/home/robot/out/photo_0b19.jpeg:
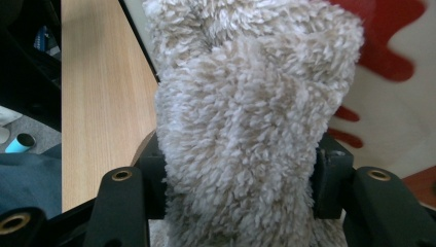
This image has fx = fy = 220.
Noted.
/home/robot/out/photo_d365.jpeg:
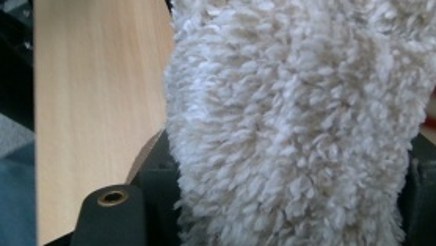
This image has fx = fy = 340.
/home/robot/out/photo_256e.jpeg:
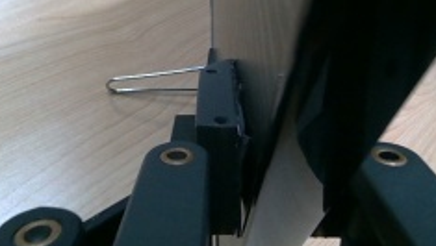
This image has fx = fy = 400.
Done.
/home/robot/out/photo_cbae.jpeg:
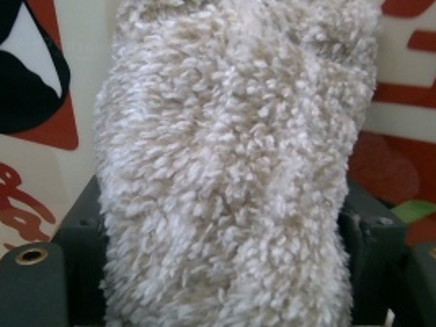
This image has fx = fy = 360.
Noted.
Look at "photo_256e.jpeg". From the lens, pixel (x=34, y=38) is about 11 inches away.
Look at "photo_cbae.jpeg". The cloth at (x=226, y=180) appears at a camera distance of 3 inches.
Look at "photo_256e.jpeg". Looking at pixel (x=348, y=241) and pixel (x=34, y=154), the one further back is pixel (x=34, y=154).
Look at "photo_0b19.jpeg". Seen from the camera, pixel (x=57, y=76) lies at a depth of 47 inches.
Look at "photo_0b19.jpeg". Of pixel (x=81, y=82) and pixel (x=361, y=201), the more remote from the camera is pixel (x=81, y=82).
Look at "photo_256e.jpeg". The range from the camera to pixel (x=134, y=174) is 10 inches.
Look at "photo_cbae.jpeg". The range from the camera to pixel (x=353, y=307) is 3 inches.
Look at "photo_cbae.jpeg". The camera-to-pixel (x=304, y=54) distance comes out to 3 inches.
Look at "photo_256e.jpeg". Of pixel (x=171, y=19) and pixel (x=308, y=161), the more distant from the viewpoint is pixel (x=171, y=19).
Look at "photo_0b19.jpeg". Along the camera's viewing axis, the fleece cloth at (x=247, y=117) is 3 inches out.
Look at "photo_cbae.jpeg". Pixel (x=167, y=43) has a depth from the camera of 3 inches.
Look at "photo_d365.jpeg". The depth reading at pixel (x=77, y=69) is 9 inches.
